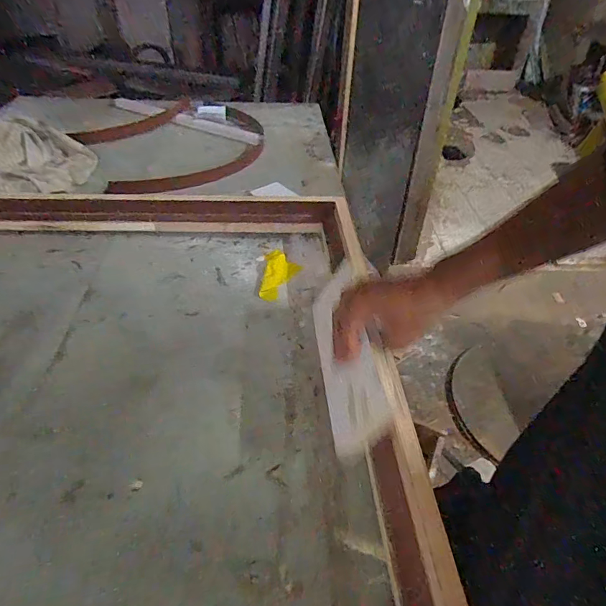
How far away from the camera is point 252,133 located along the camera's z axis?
109.9 centimetres

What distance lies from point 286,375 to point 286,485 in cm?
13.7

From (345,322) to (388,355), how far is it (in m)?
0.06

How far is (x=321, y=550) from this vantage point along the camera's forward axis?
37.8 centimetres

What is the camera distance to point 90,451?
1.423 feet

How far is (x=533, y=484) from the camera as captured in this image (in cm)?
33.1

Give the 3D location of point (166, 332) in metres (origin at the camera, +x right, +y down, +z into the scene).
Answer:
(-0.183, 0.039, 0.568)

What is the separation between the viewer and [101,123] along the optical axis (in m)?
1.20

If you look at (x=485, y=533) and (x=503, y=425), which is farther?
(x=503, y=425)

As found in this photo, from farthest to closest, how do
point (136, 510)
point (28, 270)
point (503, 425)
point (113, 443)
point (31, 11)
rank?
point (31, 11), point (28, 270), point (113, 443), point (136, 510), point (503, 425)

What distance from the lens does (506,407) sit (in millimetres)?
362

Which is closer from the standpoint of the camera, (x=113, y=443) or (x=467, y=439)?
(x=467, y=439)

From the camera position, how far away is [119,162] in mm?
1014

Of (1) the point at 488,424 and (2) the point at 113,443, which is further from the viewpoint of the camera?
(2) the point at 113,443

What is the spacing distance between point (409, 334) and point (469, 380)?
7.0cm

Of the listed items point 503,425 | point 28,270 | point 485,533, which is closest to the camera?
point 485,533

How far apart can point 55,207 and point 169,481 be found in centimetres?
52.9

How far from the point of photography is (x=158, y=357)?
0.53 metres

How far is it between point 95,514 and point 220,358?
0.693 feet

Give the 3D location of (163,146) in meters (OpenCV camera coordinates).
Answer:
(-0.352, -0.395, 1.061)

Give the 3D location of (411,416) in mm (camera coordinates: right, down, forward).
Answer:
(102, 106, 396)

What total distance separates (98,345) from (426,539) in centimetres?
44.2

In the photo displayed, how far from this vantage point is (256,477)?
425mm
